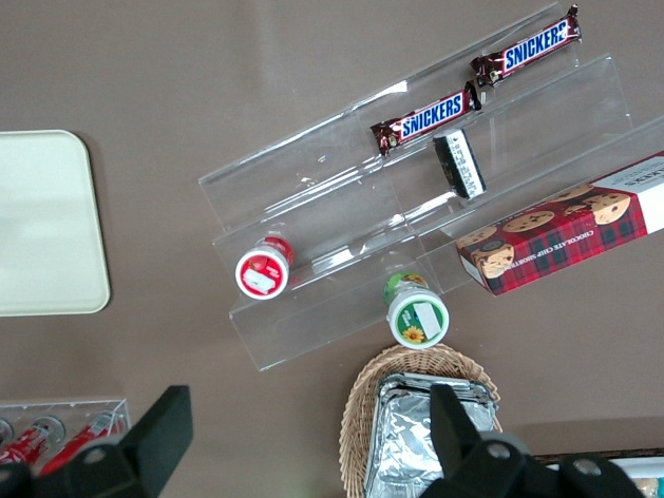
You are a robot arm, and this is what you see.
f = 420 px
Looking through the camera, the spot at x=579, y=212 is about 360 millimeters away.
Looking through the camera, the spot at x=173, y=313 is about 617 millimeters away.
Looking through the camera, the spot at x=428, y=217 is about 569 millimeters away.
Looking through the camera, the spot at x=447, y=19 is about 516 millimeters away.
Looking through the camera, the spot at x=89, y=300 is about 613 millimeters away.
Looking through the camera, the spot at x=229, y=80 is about 539 millimeters away.
